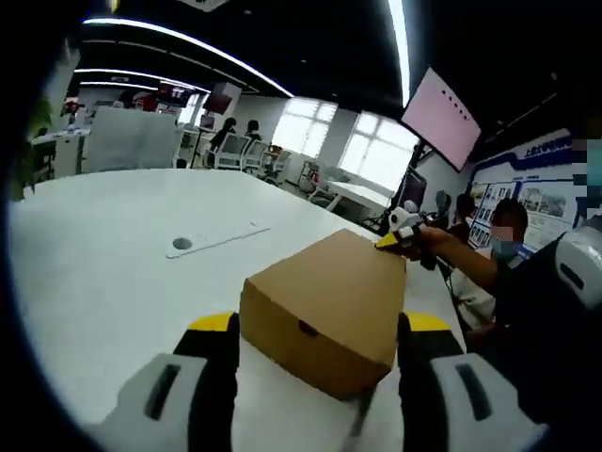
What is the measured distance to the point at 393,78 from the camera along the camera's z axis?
2598 millimetres

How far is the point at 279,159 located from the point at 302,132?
130.1 cm

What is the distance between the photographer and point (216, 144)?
2.380m

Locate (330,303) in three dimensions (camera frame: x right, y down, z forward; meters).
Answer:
(0.016, 0.074, 0.186)

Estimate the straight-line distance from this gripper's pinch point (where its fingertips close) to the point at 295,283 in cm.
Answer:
7.5

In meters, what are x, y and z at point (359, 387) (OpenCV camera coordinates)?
(0.042, 0.150, 0.139)

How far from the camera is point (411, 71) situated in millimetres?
1894

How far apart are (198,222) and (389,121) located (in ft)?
17.514

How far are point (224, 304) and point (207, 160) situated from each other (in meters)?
3.035

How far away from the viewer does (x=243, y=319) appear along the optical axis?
0.615 feet

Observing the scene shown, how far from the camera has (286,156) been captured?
4713 millimetres

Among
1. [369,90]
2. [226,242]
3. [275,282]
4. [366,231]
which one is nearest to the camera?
[275,282]

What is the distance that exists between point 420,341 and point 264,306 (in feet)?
0.446

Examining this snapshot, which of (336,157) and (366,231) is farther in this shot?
(336,157)

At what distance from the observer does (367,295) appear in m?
0.218

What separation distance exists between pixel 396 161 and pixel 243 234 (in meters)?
4.893

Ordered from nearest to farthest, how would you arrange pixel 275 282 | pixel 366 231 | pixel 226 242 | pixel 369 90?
pixel 275 282 → pixel 226 242 → pixel 366 231 → pixel 369 90

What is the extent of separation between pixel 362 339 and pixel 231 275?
233 mm

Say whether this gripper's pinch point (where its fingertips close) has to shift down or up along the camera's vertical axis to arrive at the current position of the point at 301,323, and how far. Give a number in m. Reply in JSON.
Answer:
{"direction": "down", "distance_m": 0.029}

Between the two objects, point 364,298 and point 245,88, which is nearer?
point 364,298

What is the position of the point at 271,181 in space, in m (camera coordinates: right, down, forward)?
(-1.064, -1.148, 4.691)

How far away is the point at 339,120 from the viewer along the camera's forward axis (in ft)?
15.812

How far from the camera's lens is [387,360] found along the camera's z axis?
0.429ft

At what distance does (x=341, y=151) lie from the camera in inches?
193.85

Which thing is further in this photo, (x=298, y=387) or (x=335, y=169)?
(x=335, y=169)

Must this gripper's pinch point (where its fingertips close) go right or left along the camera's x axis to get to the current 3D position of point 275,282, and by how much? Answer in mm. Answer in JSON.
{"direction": "left", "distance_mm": 36}

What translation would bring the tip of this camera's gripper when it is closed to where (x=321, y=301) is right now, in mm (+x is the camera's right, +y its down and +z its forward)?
(9, 21, 59)
